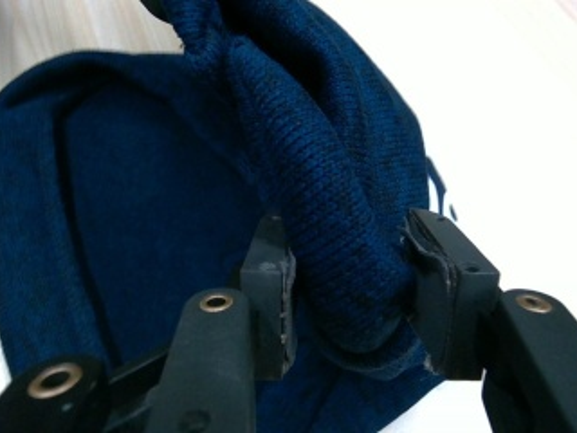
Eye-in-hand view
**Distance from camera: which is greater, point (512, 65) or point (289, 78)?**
point (512, 65)

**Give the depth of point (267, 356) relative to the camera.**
about 3.0 inches

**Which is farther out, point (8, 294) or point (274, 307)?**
point (8, 294)

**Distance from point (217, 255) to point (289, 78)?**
about 4.4 inches

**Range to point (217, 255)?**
about 7.4 inches

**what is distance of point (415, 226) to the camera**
about 3.6 inches

